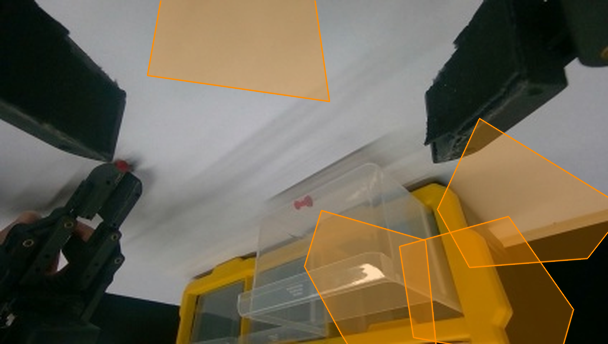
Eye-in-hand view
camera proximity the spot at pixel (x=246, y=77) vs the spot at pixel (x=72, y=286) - The spot at pixel (x=246, y=77)
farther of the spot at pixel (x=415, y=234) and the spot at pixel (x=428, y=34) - The spot at pixel (x=415, y=234)
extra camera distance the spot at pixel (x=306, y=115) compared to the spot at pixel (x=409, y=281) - 0.039 meters
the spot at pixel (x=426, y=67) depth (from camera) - 0.180 meters
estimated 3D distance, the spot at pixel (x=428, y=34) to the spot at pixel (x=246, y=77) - 0.104 meters
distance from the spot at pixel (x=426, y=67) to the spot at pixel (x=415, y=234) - 0.106 meters
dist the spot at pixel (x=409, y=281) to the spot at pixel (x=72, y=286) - 0.240 meters
